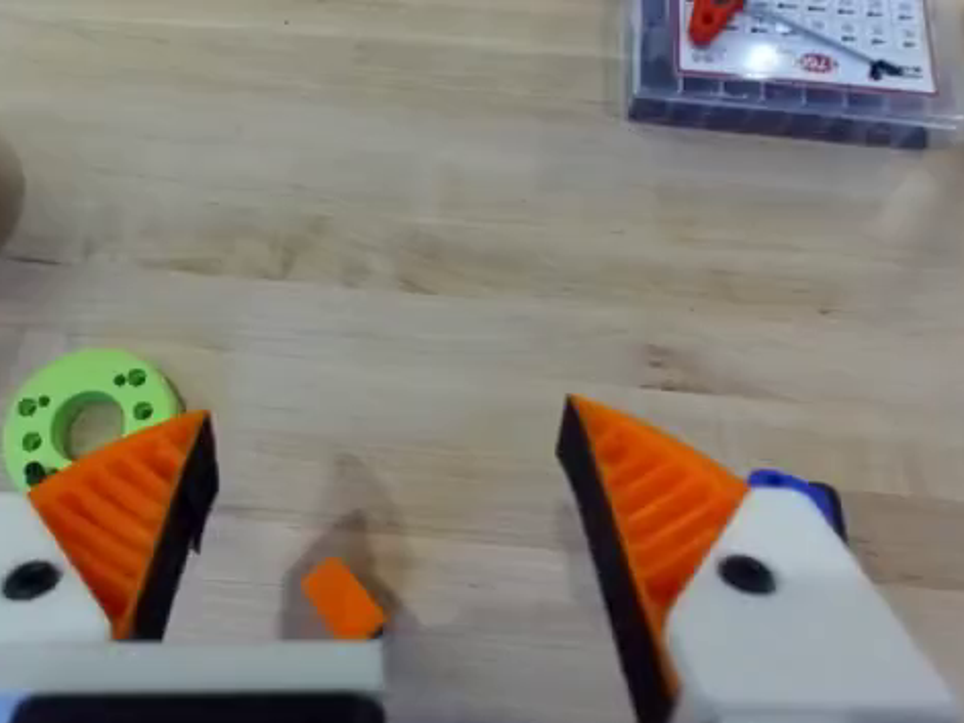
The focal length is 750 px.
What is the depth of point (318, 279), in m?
0.434
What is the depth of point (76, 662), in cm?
9.9
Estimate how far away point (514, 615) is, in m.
0.373
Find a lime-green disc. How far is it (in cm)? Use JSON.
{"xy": [80, 416], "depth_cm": 40.3}
